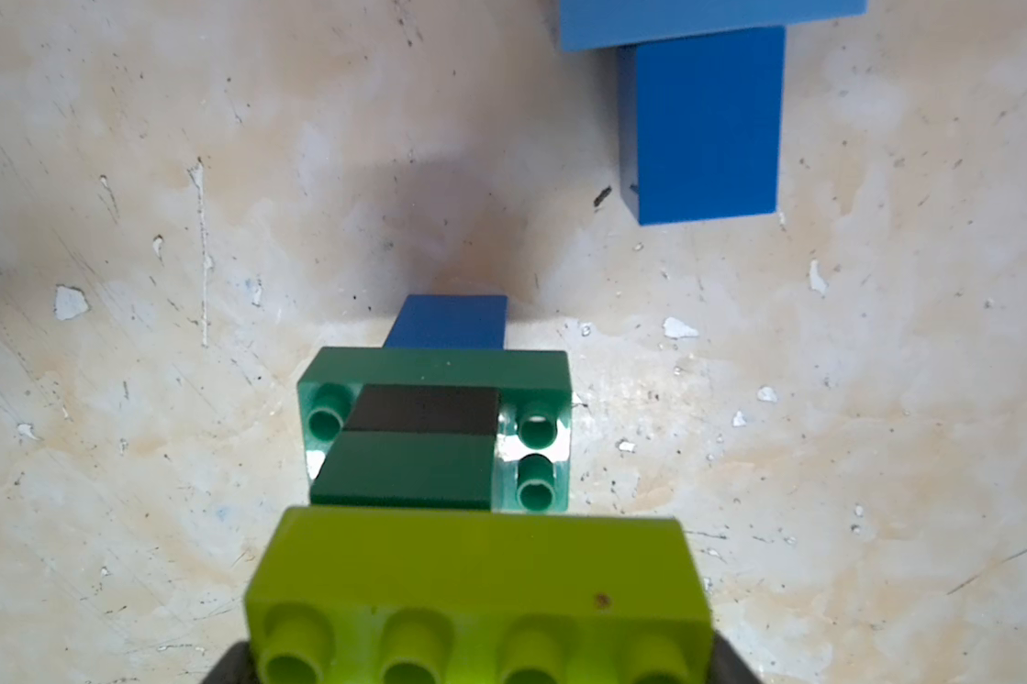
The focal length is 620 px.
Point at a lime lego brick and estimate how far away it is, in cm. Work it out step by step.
Location: (462, 642)
Endpoints: (252, 644), (708, 663)
Size in pixels = √((708 − 252)² + (663 − 644)²) = 456 px
Real size ≈ 6.3 cm
Depth = focal length × real size ÷ size in pixels = 620 × 6.3 ÷ 456 = 8.6 cm
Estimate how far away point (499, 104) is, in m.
0.173
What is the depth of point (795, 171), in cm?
17.2
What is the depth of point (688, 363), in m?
0.194
